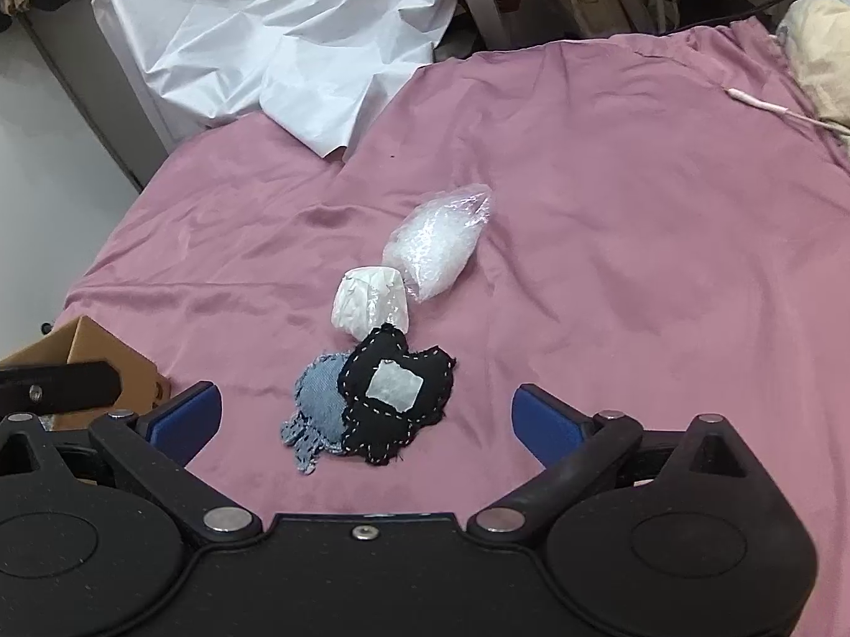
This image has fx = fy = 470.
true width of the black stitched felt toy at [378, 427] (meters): 0.058
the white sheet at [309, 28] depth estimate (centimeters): 65.9
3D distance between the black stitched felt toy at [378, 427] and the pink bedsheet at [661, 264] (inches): 7.6
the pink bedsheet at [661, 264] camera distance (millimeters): 241
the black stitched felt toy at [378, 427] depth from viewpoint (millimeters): 233
